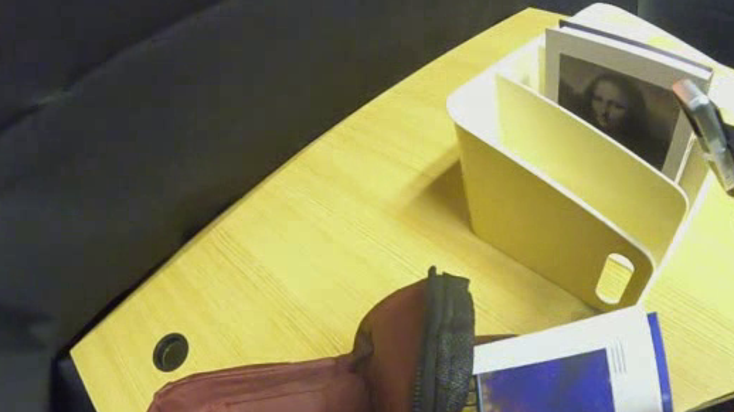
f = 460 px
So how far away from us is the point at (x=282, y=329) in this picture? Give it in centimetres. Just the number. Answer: 49.4
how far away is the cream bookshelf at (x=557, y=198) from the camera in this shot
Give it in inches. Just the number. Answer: 13.8
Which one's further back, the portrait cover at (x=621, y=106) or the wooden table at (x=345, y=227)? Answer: wooden table
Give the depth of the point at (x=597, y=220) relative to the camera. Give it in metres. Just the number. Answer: 0.327
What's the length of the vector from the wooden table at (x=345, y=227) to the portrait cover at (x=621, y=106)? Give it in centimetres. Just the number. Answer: 36.5
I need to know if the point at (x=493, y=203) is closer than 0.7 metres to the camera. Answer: Yep
